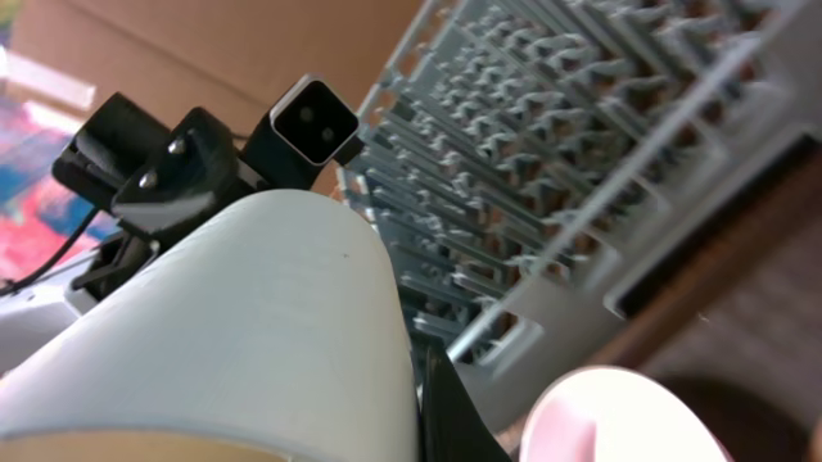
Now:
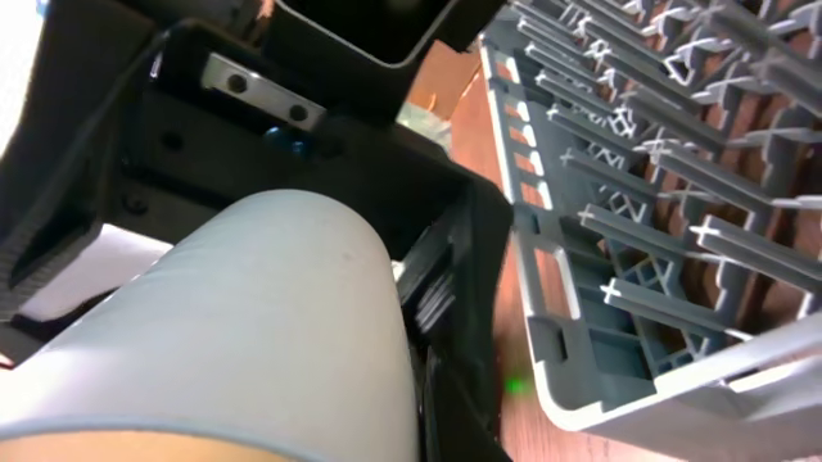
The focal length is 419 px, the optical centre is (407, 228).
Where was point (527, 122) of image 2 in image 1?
[372, 222]
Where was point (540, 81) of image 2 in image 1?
[377, 194]
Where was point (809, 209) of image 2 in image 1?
[520, 266]
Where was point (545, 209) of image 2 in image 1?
hidden
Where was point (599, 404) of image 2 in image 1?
hidden
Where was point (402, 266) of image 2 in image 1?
hidden
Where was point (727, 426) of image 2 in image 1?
[484, 389]
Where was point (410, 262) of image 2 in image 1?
hidden
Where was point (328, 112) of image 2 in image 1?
hidden
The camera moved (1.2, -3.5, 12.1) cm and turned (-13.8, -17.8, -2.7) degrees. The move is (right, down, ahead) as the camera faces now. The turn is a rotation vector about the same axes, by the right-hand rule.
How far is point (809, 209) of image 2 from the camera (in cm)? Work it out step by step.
Match in image 1: (520, 266)
Lens distortion: small
Corrected for the turn = (520, 266) rotated by (13.8, 17.8, 2.7) degrees = (680, 171)
Disparity in x = 680 - 809 = -129 px
Pixels from centre = 680 - 407 = 273 px
Depth = (focal length * move right - pixels from centre * move ahead) / disparity = (419 * 1.2 - 273 * 12.1) / (-129) = (502.8 - 3303.3) / (-129) = -2800.5 / (-129) = 21.7 cm
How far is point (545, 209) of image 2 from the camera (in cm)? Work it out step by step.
Match in image 1: hidden, so can't triangulate
Estimated depth ~ 32.0 cm
